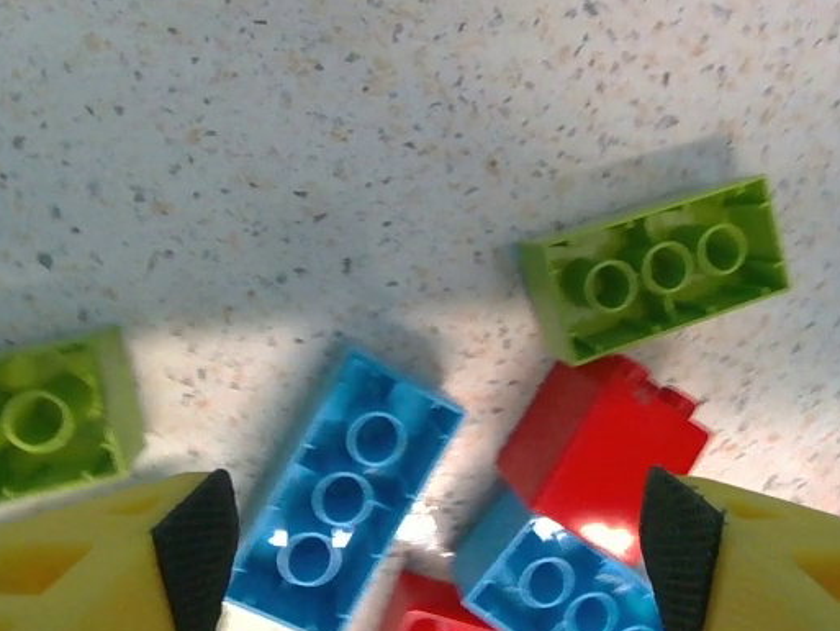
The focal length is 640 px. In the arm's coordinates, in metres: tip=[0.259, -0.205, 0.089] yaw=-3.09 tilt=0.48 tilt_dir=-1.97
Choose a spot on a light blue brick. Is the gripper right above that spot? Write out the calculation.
Light blue brick: at (339, 495)
Where the gripper would land: (382, 400)
Gap right in the picture ≈ -0.011 m
Gap up in the picture ≈ -0.022 m
Picture right, in the arm's axes = (cos(yaw), sin(yaw)) = (cos(-3.09), sin(-3.09)) = (-0.999, -0.052)
Picture up, in the arm's axes = (-sin(yaw), cos(yaw)) = (0.052, -0.999)
Move = gap right × picture right + gap up × picture up = -0.011 × (-0.999, -0.052) + (-0.022) × (0.052, -0.999) = (0.010, 0.023) m
Goal = tip + move = (0.259, -0.205) + (0.010, 0.023) = (0.269, -0.182) m
Length of the move = √(0.010² + 0.023²) = 0.025 m
Lined up (within 0.02 m)? 0.025 ≥ 0.02, so no
